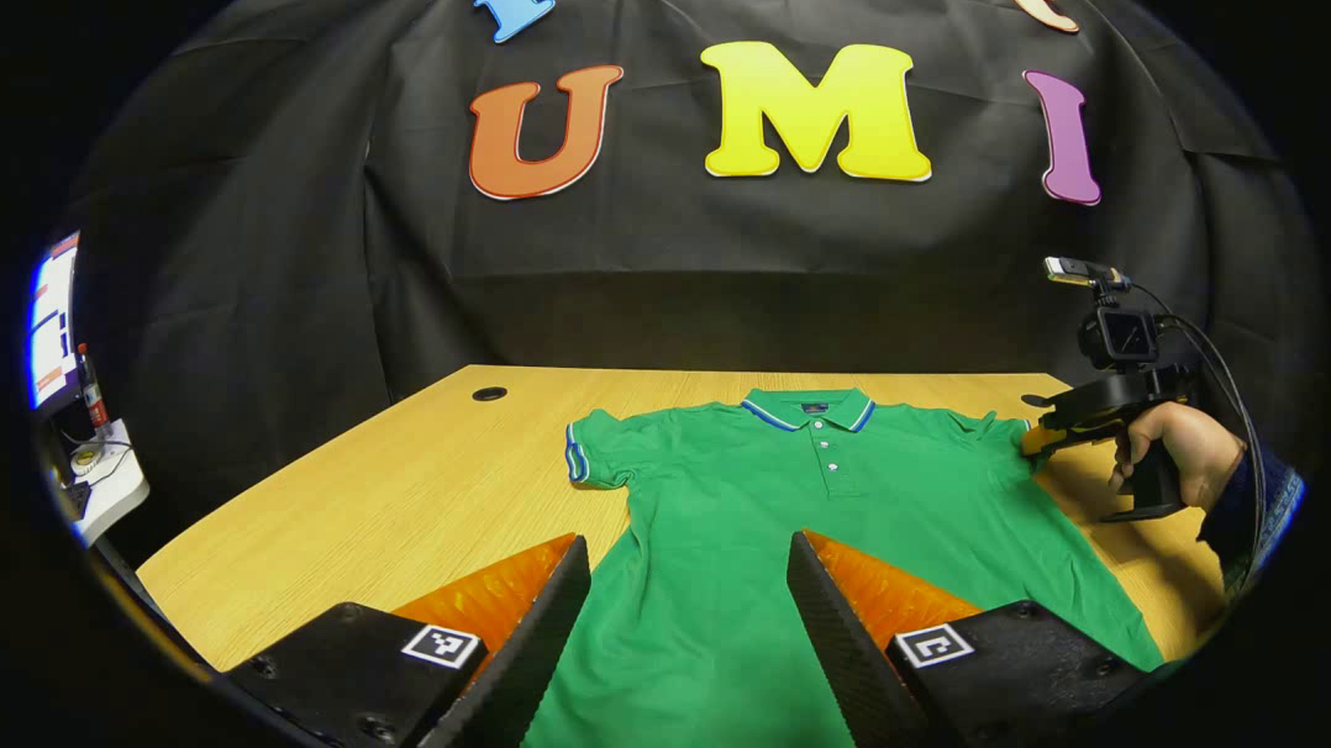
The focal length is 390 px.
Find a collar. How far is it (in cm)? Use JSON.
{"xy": [776, 407], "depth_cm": 42.3}
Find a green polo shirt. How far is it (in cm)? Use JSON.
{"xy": [846, 457], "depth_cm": 32.7}
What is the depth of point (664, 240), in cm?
52.8
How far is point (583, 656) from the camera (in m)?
0.147
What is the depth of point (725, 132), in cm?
47.2
